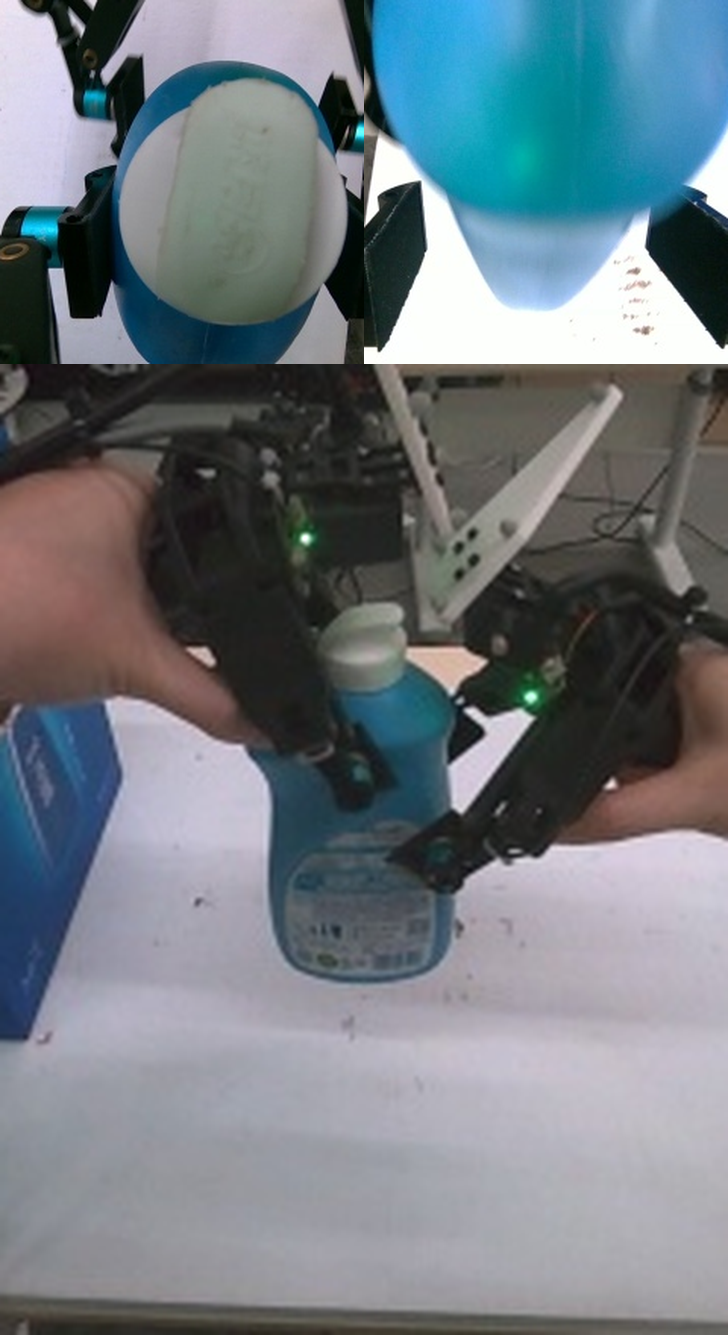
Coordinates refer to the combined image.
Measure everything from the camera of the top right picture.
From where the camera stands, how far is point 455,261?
0.285 m

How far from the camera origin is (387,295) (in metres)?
0.069

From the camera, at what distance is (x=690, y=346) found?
0.887 feet

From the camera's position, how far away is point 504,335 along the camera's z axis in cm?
26.4

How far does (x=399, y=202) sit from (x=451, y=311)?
22.0cm

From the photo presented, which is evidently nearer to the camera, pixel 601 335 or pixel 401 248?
pixel 401 248

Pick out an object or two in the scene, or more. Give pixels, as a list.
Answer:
- bottle (560,114)

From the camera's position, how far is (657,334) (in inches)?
10.72

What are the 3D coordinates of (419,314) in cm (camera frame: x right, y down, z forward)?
(-10.7, 11.2, 26.6)

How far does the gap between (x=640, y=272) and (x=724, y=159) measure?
141mm

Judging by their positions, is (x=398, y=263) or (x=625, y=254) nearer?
(x=398, y=263)

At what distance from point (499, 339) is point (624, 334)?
0.099 m

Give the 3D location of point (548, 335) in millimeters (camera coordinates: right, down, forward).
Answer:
(1, 123, 266)

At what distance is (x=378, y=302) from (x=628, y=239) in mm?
262

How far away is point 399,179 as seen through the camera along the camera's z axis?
12.39 inches

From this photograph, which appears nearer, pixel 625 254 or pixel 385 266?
pixel 385 266

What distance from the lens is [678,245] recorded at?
88 mm

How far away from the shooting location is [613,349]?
0.265 meters
